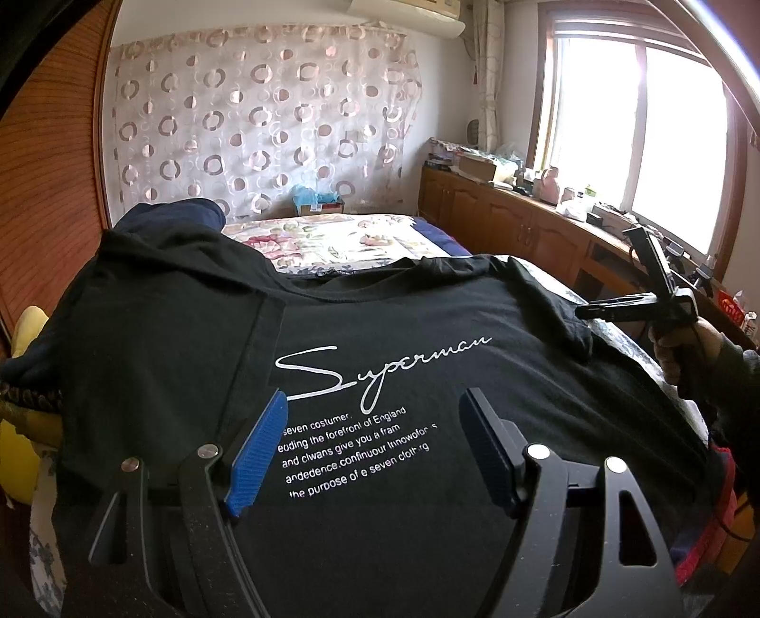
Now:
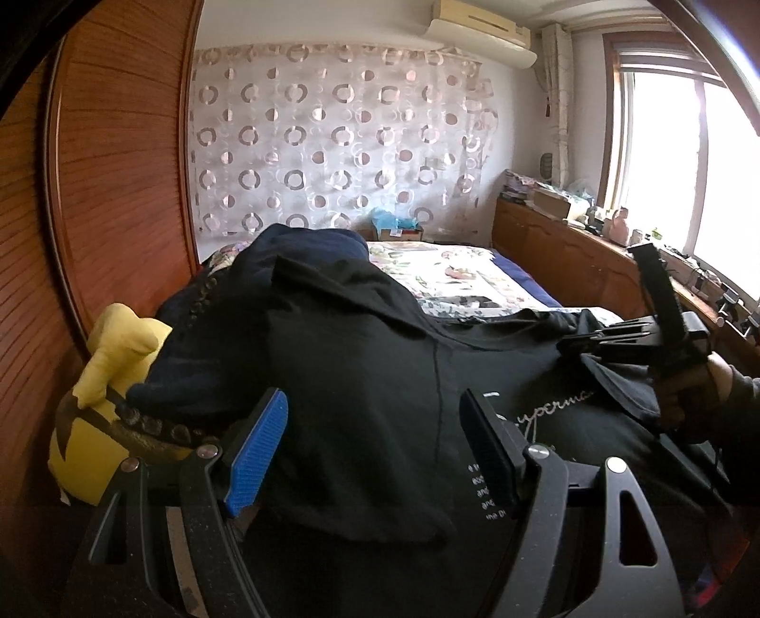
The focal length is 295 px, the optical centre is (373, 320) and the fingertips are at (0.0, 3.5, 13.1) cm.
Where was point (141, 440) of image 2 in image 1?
[8, 408]
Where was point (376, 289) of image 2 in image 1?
[201, 249]
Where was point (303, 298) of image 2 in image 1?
[121, 266]
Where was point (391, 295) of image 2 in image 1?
[220, 253]
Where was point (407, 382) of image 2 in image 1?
[199, 340]
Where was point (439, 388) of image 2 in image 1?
[246, 345]
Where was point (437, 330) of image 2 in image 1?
[282, 287]
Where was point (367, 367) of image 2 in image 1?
[148, 326]
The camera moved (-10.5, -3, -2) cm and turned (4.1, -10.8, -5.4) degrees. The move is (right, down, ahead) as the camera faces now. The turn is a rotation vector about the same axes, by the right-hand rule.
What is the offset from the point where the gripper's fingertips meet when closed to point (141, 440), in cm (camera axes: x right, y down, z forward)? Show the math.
In image 1: (8, 408)
Lens distortion: large, but it has little effect on this depth
With the camera's turn undone = (8, 408) rotated by (-4.1, 10.8, 5.4) degrees = (113, 386)
Disparity in y = 386 - 440 = -54 px
Pixels from centre = 386 - 320 = 66 px
Depth = (focal length · move down - pixels from centre · move ahead) / disparity = (295 · (-3) - 66 · (-2)) / (-54) = (-885 - (-132)) / (-54) = -753 / (-54) = 13.9 cm
Right of the camera ≈ -15.6 cm
Down from the camera ≈ 8.1 cm
From the fingertips = (right, down, depth) - fingertips = (-15.6, 8.1, 13.9) - (0.0, 3.5, 13.1) = (-15.6, 4.6, 0.8) cm
Would the fingertips close on that exact spot? no
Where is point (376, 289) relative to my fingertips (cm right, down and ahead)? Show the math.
In image 1: (201, 249)
Lens distortion: too large to triangulate
Depth ≈ 26.8 cm
Right of the camera = (x - centre x) · depth / focal length = (376 - 373) · 26.8 / 295 = 0.3 cm
Down from the camera = (y - centre y) · depth / focal length = (289 - 320) · 26.8 / 295 = -2.8 cm
From the fingertips = (right, down, depth) - fingertips = (0.3, -2.8, 26.8) - (0.0, 3.5, 13.1) = (0.3, -6.3, 13.7) cm
Would the fingertips close on that exact spot? no
